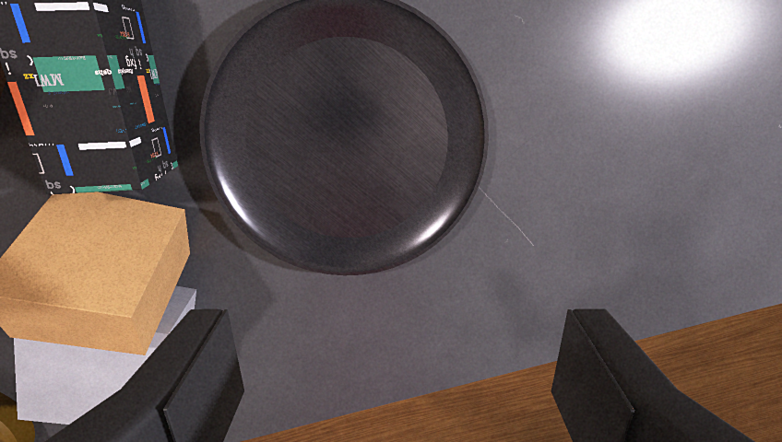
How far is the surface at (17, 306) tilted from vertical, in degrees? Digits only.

62

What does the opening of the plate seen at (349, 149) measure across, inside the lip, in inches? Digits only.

6.7

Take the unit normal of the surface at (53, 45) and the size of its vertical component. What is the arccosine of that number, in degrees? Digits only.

0

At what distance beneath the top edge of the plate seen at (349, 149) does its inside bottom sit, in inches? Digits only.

0.5

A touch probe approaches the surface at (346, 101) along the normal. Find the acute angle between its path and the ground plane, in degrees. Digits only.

90

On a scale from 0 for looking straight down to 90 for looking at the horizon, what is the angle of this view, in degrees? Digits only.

22

